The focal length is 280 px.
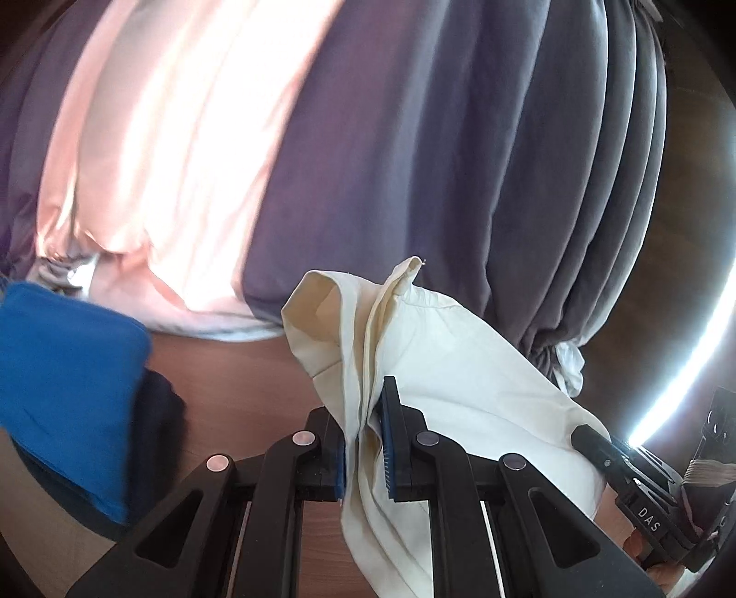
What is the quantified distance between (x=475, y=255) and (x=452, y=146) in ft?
0.60

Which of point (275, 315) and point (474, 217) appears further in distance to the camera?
point (275, 315)

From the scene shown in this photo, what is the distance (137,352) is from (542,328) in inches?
25.17

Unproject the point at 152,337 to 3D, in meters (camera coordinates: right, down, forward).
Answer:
(-0.389, 0.046, 0.406)

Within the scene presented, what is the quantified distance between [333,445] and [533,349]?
60.7 cm

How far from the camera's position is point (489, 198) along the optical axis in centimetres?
37.0

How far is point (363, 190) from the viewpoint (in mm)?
365

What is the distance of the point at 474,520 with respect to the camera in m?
0.05

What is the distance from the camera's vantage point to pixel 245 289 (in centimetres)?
49.3

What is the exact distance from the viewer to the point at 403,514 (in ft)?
0.31

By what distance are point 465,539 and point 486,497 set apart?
0.03 meters

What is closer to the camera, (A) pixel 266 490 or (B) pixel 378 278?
(A) pixel 266 490

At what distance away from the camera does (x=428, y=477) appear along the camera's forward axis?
0.07 metres

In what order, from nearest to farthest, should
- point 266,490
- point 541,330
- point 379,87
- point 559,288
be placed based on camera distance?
point 266,490, point 379,87, point 559,288, point 541,330

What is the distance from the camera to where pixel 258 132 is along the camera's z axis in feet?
1.11

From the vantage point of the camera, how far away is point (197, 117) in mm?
261

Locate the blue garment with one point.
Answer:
(65, 391)

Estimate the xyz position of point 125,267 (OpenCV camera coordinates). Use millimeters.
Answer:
(-488, -90, 413)
